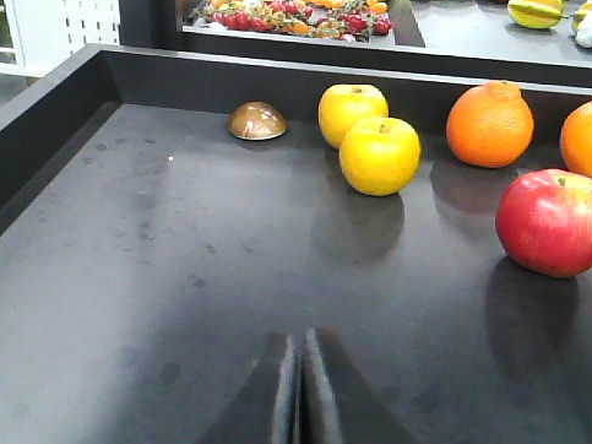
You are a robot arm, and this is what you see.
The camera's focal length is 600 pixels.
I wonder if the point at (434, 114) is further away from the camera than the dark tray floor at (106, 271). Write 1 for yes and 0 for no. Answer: 1
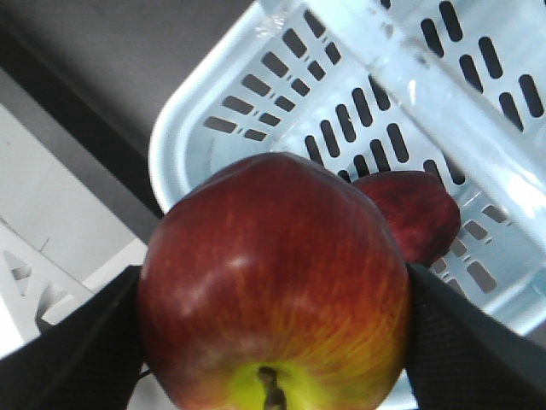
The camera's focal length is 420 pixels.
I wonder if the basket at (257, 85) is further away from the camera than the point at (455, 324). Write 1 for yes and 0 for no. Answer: 1
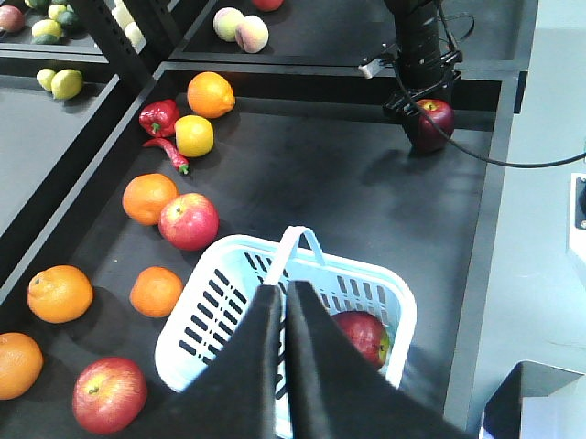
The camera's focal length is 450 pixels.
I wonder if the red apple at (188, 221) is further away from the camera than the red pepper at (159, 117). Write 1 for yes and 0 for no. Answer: 0
